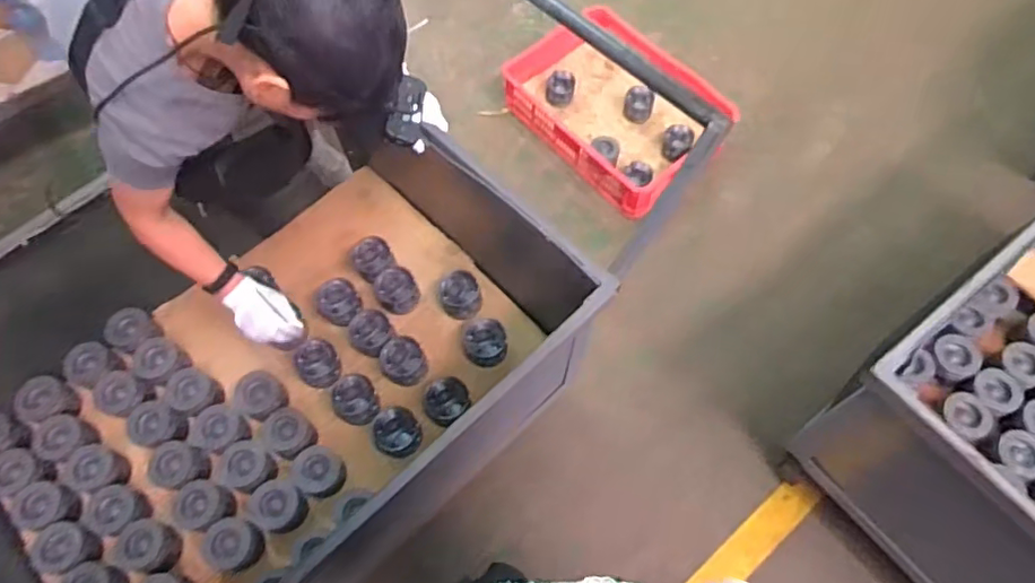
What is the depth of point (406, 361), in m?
1.314
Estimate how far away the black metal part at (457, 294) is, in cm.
140.7
